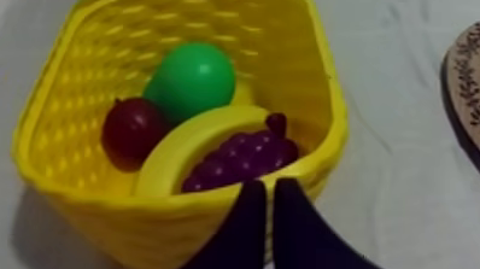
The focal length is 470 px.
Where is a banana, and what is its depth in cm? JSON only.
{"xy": [188, 152], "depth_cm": 31.8}
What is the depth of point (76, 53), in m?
0.331
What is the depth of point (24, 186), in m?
0.350
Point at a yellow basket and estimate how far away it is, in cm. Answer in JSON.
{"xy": [70, 101], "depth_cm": 30.9}
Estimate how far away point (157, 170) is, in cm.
30.7
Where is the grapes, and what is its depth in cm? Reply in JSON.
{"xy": [240, 161], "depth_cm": 29.7}
